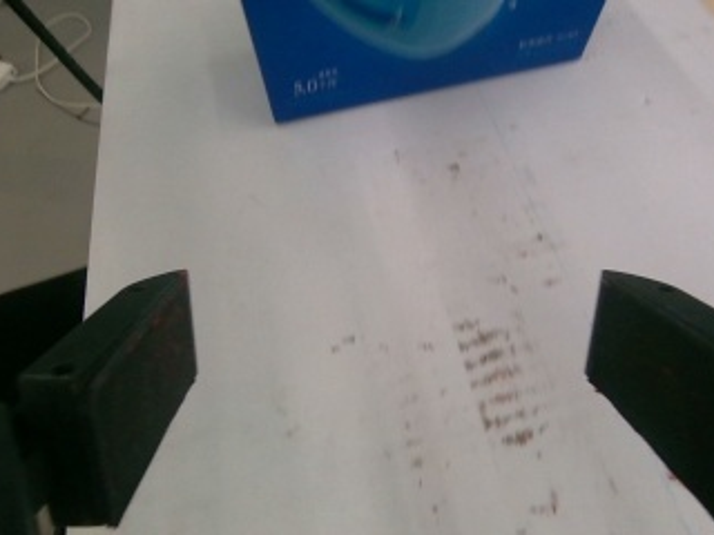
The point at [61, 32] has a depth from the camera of 1.55 meters.
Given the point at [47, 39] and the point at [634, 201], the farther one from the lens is the point at [47, 39].
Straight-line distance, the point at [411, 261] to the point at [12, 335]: 0.38 meters.
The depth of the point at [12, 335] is 0.43 meters.
